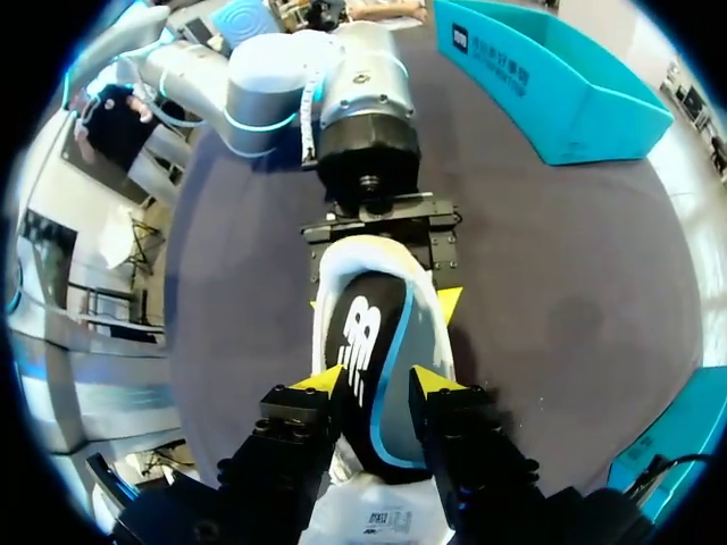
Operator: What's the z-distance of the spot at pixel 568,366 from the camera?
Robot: 17.5 cm.
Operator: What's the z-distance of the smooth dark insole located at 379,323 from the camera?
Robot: 11.7 cm.
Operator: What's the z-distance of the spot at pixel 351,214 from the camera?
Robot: 19.2 cm.
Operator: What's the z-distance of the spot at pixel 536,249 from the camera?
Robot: 20.7 cm.
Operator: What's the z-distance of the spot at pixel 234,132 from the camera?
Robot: 21.7 cm.
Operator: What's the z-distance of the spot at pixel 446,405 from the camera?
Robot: 7.9 cm.
